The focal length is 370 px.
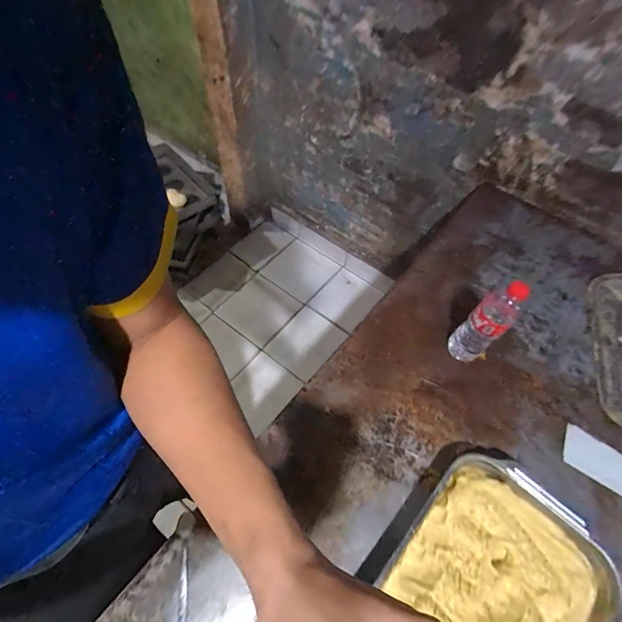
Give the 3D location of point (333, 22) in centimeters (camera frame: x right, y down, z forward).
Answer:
(7.0, -91.6, 117.1)

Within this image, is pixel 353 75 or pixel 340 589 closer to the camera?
pixel 340 589

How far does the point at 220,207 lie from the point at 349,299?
0.892m

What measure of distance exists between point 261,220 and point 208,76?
0.697m

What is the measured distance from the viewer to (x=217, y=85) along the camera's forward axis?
60.25 inches

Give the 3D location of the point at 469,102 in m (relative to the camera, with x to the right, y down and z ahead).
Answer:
(0.457, -0.600, 1.061)

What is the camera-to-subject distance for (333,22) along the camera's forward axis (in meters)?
1.171

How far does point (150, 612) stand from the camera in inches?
21.05

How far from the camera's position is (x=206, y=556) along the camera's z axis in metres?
0.566

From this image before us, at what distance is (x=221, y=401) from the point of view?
0.300 m

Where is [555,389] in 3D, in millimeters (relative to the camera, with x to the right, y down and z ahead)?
(511, 164, 772)

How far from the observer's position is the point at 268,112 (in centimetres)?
150.9

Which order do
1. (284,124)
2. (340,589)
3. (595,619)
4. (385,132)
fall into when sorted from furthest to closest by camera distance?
(284,124), (385,132), (595,619), (340,589)

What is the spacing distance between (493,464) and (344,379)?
0.295 metres

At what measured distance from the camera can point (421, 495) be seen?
663mm

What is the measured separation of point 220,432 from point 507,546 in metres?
0.543

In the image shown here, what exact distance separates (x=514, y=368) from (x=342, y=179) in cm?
109.9

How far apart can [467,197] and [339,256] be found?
751mm

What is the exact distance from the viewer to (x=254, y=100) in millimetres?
1495

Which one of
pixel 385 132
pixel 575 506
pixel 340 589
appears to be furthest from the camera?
pixel 385 132

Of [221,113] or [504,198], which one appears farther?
[221,113]

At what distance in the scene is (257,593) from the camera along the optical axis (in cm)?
21.0

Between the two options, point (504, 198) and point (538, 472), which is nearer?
point (538, 472)
